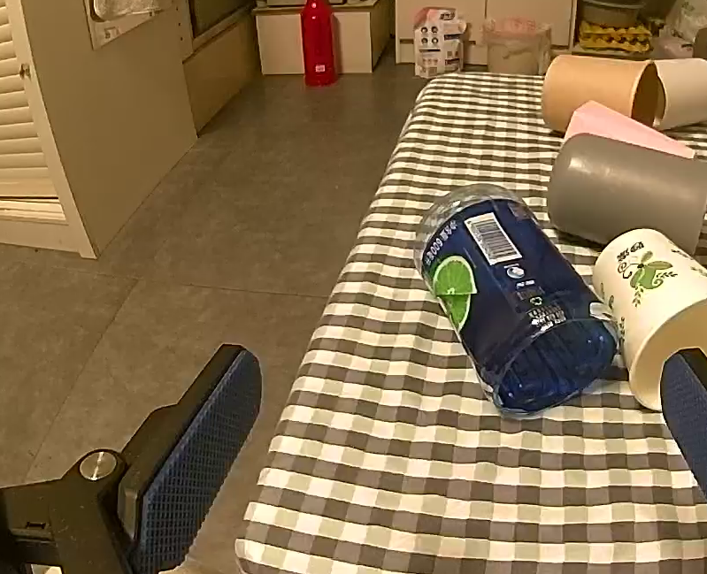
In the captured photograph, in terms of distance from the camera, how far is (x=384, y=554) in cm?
20.6

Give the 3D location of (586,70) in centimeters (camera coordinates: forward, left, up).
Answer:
(40.6, -19.5, 18.3)

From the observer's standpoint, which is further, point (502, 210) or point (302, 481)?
point (502, 210)

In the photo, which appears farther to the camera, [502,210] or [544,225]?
[544,225]

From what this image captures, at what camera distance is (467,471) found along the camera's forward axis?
231 millimetres

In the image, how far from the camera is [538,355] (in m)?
0.229

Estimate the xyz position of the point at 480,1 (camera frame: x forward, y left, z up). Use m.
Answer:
(1.827, -0.455, 1.084)

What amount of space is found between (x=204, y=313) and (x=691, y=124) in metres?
0.924

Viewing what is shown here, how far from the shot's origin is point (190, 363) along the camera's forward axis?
98.5 cm

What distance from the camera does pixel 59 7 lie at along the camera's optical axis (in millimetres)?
952

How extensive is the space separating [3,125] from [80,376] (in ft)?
2.076

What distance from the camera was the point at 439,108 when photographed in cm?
52.2

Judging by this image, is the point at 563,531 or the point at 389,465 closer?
the point at 563,531

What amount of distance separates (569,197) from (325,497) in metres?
0.226

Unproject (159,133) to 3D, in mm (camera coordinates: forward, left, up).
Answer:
(1459, 572, 417)

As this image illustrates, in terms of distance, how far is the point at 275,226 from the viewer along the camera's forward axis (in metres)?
1.290

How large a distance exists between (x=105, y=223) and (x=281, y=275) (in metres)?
0.505

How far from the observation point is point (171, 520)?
0.262 ft

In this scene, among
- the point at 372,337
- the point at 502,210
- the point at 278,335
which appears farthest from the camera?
the point at 278,335

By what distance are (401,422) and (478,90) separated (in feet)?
1.385

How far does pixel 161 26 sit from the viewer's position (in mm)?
1370

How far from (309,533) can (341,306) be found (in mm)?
142

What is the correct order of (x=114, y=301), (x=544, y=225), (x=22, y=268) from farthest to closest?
(x=22, y=268) > (x=114, y=301) > (x=544, y=225)
